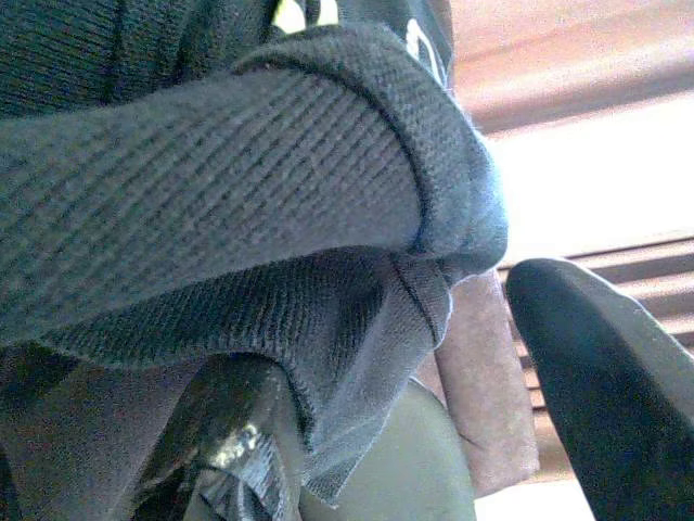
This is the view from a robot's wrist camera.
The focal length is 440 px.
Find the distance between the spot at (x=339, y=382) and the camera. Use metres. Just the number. 0.079
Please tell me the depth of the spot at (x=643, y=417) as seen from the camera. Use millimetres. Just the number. 62
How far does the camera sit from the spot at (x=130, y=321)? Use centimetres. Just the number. 6.6
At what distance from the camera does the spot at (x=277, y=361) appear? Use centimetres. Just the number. 6.8
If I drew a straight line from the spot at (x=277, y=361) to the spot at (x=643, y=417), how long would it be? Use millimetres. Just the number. 54
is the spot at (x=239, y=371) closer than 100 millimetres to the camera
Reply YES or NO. YES
